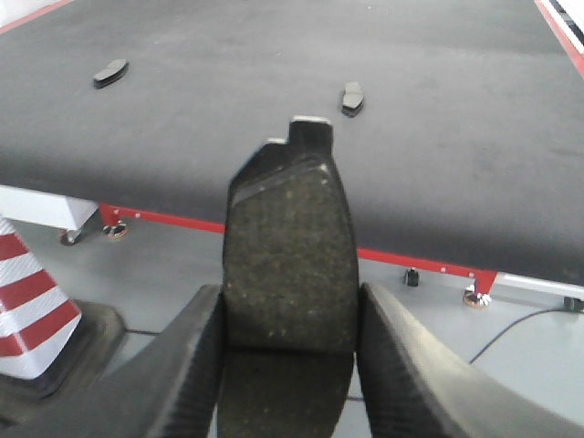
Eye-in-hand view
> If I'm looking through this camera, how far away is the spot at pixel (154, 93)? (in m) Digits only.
0.806
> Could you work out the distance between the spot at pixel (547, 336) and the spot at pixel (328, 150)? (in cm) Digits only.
162.7
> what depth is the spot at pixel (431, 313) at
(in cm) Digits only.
150.7
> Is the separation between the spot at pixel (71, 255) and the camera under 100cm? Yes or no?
No
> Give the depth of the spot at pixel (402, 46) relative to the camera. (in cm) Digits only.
100.9
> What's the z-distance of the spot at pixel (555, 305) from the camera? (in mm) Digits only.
1535
